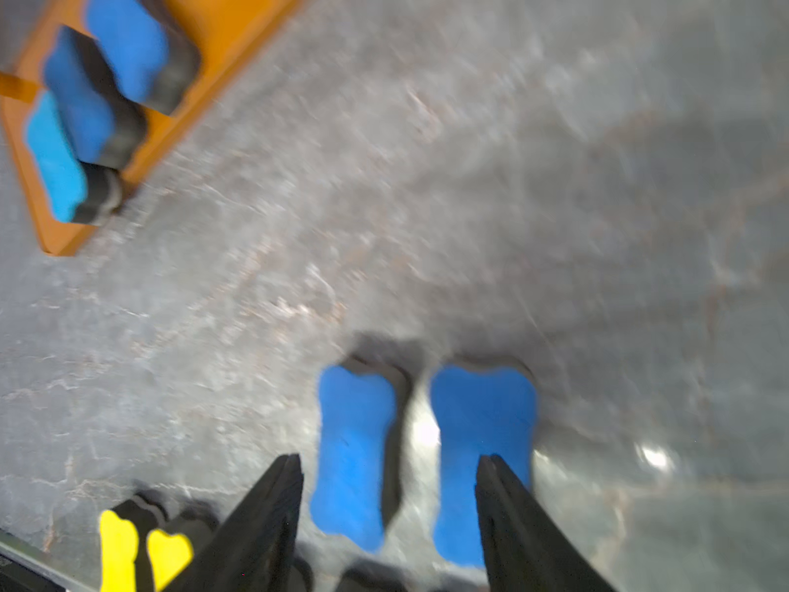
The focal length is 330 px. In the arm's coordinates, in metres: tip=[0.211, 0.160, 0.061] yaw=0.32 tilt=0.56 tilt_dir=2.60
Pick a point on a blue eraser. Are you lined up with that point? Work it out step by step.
Blue eraser: pixel (361, 391)
Where the gripper would land: (434, 406)
Error right in the picture ≈ -0.025 m
Error up in the picture ≈ 0.009 m
Picture right, in the arm's axes = (cos(yaw), sin(yaw)) = (cos(0.32), sin(0.32)) = (0.949, 0.315)
Picture up, in the arm's axes = (-sin(yaw), cos(yaw)) = (-0.315, 0.949)
Move = error right × picture right + error up × picture up = -0.025 × (0.949, 0.315) + 0.009 × (-0.315, 0.949) = (-0.027, 0.001) m
New position = tip + move = (0.211, 0.160) + (-0.027, 0.001) = (0.184, 0.161) m
Length of the move = √((-0.027)² + 0.001²) = 0.027 m
Lined up (within 0.02 m)? 0.027 ≥ 0.02, so no
